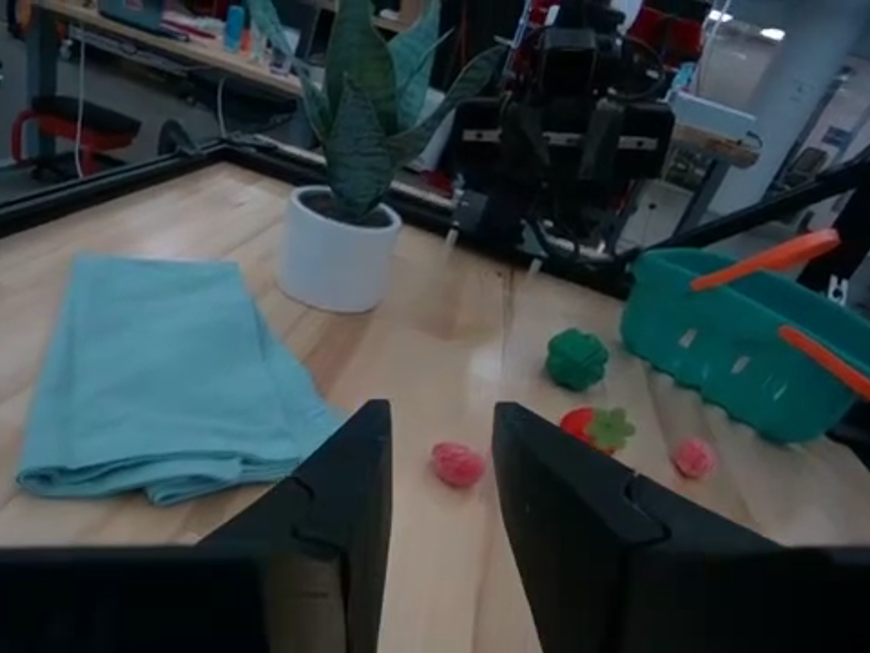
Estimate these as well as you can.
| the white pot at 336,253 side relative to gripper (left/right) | left |
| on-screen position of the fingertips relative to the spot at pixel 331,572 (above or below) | above |
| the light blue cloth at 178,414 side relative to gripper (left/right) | left |
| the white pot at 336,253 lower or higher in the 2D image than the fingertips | higher |
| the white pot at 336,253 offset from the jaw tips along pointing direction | 35.3cm |
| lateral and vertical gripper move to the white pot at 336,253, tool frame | 5.4cm to the left, 4.3cm down |
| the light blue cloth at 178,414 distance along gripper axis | 17.6cm |
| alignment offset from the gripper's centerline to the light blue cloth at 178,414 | 12.2cm to the left, 9.0cm down |
